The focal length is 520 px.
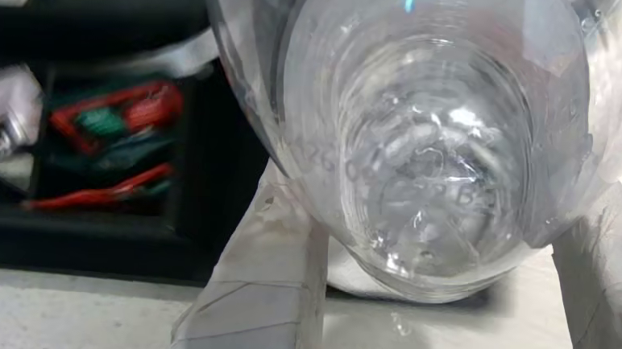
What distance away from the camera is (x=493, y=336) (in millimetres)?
289

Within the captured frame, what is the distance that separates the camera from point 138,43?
1.067 feet

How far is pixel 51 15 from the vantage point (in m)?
0.322

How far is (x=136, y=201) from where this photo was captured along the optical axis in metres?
0.300

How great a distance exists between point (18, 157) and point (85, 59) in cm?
6.9

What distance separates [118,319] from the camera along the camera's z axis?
13.26 inches

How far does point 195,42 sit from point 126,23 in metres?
0.062

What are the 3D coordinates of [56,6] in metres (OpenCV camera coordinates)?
(-0.145, -0.098, 0.325)

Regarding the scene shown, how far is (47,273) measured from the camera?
1.144 ft

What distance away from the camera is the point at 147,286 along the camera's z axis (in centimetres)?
34.1

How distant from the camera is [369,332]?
1.000ft

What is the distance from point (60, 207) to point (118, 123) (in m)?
0.054

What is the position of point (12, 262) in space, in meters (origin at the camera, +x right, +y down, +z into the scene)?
(-0.180, 0.054, 0.349)

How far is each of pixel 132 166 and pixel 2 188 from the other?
102 mm

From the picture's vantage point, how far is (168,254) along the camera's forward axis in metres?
0.329

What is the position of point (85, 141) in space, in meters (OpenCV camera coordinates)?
(-0.120, -0.018, 0.303)

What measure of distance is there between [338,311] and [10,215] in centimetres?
18.5

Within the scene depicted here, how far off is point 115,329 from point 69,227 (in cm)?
7.8
